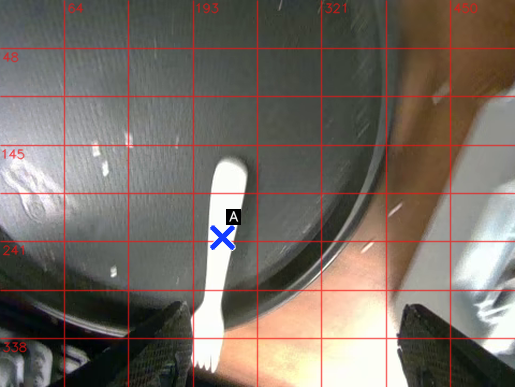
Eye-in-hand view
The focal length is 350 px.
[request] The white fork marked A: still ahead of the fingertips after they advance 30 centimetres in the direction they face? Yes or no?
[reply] No.
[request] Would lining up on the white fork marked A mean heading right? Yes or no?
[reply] No.
